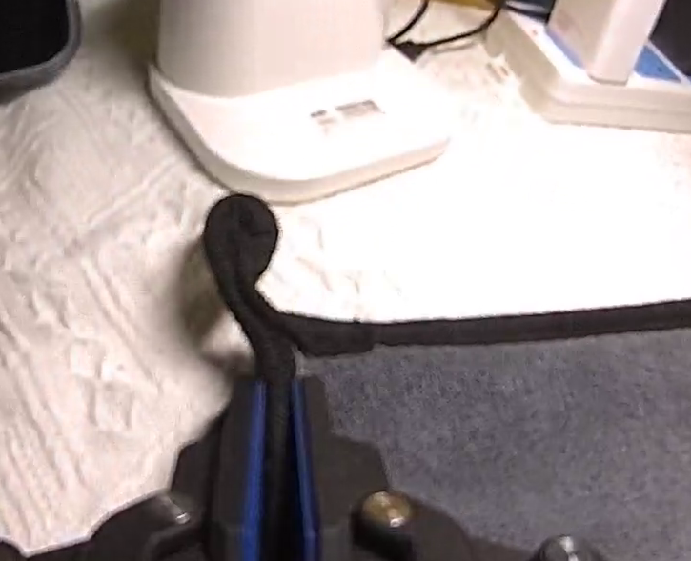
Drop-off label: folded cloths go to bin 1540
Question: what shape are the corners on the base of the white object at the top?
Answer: Rounded

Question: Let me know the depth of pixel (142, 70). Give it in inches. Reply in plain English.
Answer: Pixel (142, 70) sits about 8.2 in away.

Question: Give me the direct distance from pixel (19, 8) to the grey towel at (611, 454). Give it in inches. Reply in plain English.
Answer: It's about 9.2 in.

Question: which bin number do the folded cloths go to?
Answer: Bin 1540

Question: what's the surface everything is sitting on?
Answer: It's a white, textured cloth with a raised pattern.

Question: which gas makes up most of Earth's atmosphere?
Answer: Nitrogen

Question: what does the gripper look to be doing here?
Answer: Gripping or folding a cloth

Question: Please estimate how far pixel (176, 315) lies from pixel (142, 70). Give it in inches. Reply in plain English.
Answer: Around 4.6 in, point to point.

